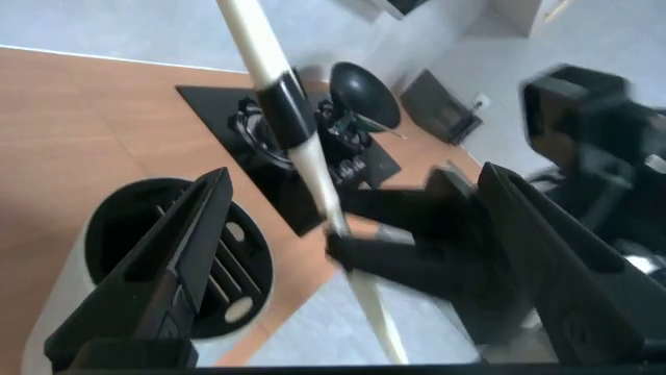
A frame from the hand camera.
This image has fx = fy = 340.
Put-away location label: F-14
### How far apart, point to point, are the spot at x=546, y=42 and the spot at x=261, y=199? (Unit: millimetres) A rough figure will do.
1542

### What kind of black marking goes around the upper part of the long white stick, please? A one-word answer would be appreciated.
Band

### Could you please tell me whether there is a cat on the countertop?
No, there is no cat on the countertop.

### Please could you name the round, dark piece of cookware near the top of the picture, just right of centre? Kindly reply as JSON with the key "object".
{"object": "wok"}

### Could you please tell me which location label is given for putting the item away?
Location F-14

